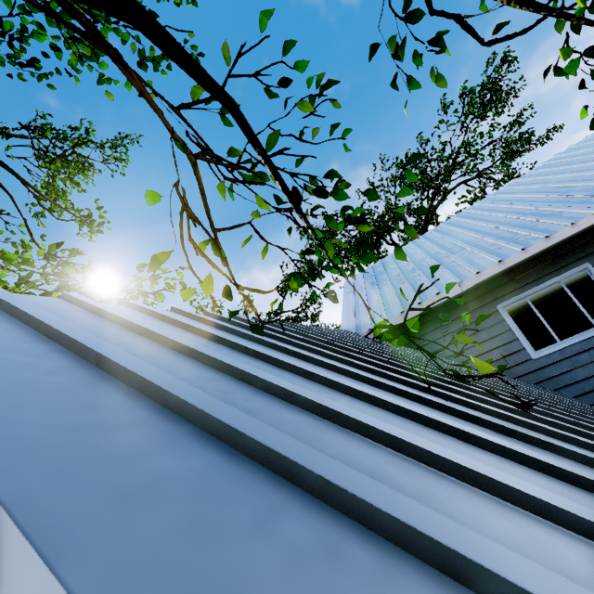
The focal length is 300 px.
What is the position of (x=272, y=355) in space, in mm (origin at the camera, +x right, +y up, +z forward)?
(-155, -365, 1869)

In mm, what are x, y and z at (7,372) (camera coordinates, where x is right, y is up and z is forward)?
(-819, -214, 841)

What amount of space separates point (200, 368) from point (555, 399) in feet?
17.0

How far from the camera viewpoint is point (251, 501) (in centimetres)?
59

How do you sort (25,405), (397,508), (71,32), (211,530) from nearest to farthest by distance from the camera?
(211,530)
(397,508)
(25,405)
(71,32)

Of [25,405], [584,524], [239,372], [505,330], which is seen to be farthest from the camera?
[505,330]

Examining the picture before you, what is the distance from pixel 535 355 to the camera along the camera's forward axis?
6742 mm

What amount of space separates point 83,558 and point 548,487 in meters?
1.43

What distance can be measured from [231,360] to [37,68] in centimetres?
780

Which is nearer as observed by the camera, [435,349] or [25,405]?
[25,405]

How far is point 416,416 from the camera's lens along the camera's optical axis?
1.44 m

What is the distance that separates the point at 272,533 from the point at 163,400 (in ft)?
1.71

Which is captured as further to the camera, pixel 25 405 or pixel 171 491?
pixel 25 405

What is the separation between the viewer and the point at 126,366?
100 cm

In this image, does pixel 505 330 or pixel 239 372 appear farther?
pixel 505 330

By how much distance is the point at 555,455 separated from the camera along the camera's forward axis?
1.54 meters

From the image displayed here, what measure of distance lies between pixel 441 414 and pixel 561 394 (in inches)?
232

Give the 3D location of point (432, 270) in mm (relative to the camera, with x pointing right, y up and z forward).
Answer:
(1202, 236, 2645)

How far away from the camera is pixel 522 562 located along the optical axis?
554 mm

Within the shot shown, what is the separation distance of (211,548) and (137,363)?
0.75 m

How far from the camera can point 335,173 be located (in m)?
2.18

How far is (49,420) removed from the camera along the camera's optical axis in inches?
26.5

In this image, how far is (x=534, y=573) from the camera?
54 cm
